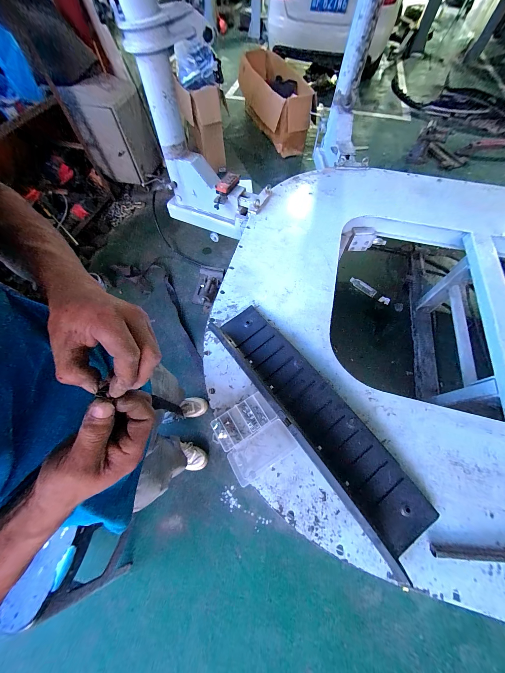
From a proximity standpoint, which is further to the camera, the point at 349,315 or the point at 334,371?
the point at 349,315

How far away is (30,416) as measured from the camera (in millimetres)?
235

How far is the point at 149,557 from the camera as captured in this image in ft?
3.247

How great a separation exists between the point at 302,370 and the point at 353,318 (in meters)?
1.154

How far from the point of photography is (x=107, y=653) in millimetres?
901

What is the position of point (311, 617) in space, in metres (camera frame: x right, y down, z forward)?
(0.244, 1.161, 0.911)

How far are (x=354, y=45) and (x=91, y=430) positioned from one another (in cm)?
238.1

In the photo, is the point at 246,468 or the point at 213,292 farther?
the point at 213,292

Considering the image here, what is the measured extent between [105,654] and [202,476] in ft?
2.350

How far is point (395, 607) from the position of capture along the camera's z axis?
98.0 cm

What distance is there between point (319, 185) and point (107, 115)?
1.824 metres

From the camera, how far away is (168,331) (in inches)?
58.59

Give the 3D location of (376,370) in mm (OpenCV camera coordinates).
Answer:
(864, 236, 1539)

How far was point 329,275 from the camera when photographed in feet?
3.442

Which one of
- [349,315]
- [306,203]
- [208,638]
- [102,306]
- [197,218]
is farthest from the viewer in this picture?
[349,315]

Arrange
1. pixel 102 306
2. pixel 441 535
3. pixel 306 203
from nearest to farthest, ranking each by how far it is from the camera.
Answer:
1. pixel 102 306
2. pixel 441 535
3. pixel 306 203

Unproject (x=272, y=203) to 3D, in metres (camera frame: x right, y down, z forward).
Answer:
(0.115, -0.774, 1.287)

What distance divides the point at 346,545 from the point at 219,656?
2.734ft

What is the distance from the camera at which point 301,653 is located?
2.842 ft

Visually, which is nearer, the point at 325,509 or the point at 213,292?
the point at 325,509

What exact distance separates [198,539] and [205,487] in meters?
0.202

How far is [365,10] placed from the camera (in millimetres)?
1211

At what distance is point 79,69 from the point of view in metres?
1.684
